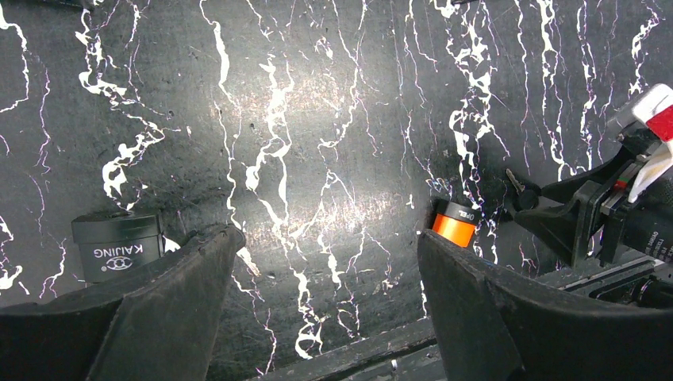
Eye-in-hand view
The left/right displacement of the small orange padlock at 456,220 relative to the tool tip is 12.9 cm right.
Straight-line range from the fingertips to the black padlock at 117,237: 17.9 cm.
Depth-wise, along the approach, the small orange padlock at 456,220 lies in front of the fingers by 11.8 cm.
